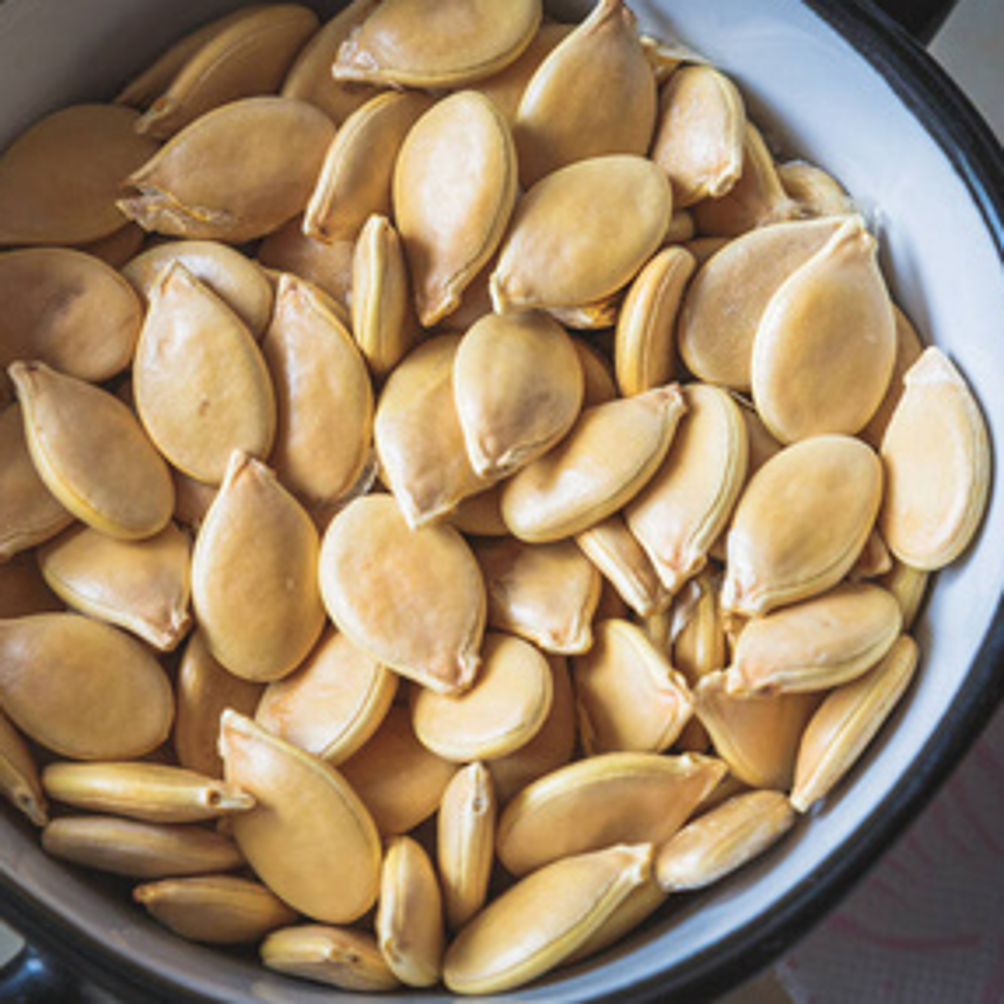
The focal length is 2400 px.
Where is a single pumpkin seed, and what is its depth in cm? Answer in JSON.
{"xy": [257, 575], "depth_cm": 20.2}
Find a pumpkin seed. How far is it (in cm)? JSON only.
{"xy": [453, 197], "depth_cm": 20.3}
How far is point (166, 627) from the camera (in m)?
0.20
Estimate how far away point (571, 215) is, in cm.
20.3
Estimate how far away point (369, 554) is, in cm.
20.2
